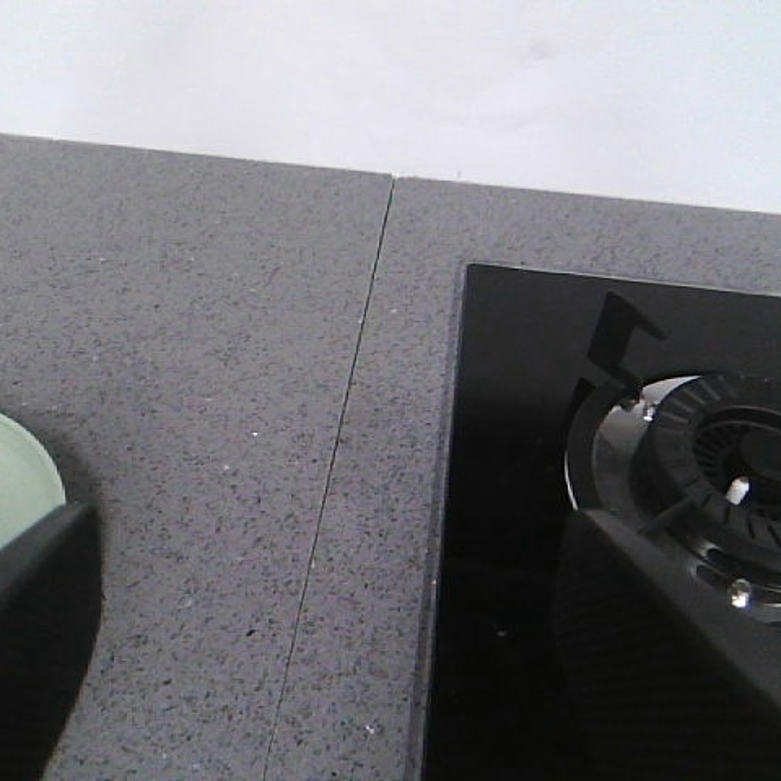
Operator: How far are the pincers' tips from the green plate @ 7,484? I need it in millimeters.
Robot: roughly 321 millimeters
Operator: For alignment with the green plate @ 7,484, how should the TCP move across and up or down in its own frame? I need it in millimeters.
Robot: 158 millimeters to the left, then 127 millimeters down
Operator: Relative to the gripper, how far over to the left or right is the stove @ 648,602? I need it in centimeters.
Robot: 3.5 centimeters to the right
